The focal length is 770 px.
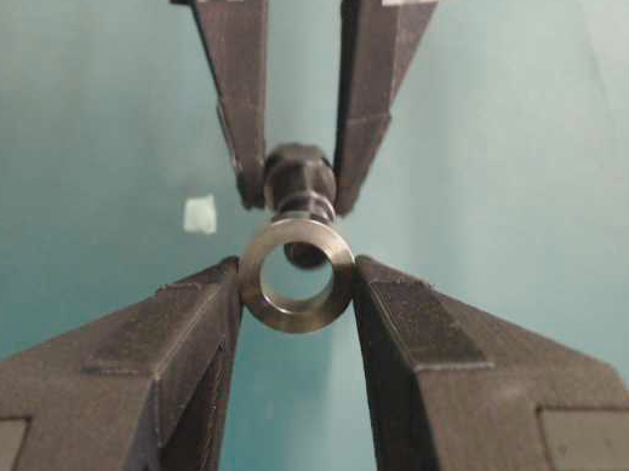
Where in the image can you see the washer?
[297, 276]

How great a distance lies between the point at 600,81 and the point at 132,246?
209 millimetres

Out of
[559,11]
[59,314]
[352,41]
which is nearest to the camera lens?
[352,41]

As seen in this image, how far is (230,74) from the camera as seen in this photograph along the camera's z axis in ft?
0.517

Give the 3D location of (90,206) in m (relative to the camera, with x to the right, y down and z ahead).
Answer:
(-0.072, -0.009, 0.248)

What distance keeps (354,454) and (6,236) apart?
0.124 meters

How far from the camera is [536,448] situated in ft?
0.228

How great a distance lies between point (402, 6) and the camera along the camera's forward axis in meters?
0.153

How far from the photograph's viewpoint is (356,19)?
156mm

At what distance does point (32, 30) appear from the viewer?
0.920ft

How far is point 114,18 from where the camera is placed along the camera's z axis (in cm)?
28.9

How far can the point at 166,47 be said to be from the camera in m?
0.286

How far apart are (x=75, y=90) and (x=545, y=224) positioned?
0.177m

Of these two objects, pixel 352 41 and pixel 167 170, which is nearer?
pixel 352 41

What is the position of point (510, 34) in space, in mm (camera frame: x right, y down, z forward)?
(84, -86, 330)

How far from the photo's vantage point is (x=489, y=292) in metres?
0.266

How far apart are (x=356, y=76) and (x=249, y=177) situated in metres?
0.032

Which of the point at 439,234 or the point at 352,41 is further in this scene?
the point at 439,234
